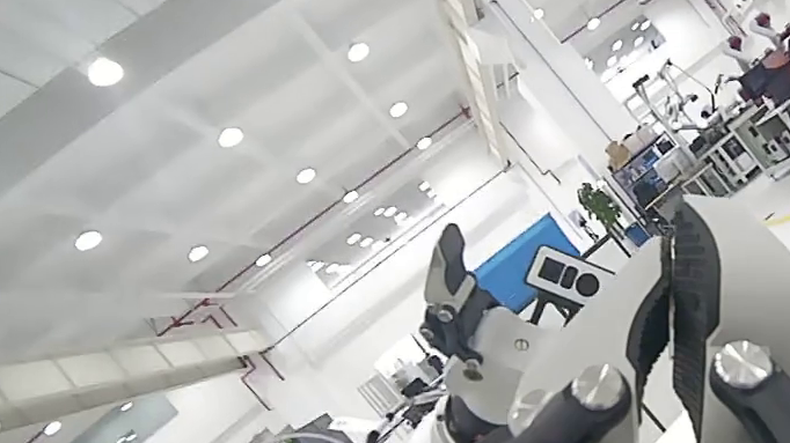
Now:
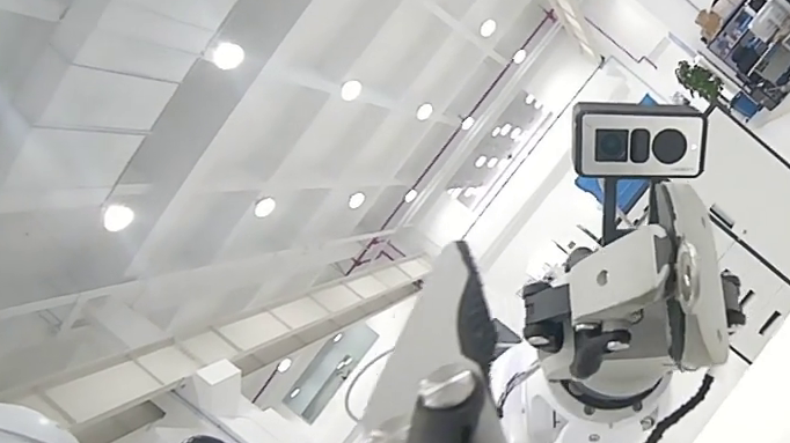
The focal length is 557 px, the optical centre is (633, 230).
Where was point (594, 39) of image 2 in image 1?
[504, 144]
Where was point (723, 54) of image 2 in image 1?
[625, 185]
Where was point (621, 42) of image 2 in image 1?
[530, 152]
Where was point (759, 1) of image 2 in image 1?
[666, 145]
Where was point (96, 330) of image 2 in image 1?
out of view
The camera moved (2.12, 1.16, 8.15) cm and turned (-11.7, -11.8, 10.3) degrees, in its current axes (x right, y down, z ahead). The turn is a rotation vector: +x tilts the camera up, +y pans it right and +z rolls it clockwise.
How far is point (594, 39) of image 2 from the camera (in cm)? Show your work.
In image 1: (504, 144)
Lens distortion: small
Without the rotation = (504, 144) rotated by (11.7, 11.8, -10.3) degrees = (593, 42)
Parallax in y = 42 - 39 = 3 px, too small to triangulate
Depth by eye ~ 609.5 cm
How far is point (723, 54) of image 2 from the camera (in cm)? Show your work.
In image 1: (625, 185)
Lens distortion: small
Without the rotation = (625, 185) rotated by (11.7, 11.8, -10.3) degrees = (724, 57)
Parallax in y = 57 - 54 = 3 px, too small to triangulate
Depth by eye ~ 571.1 cm
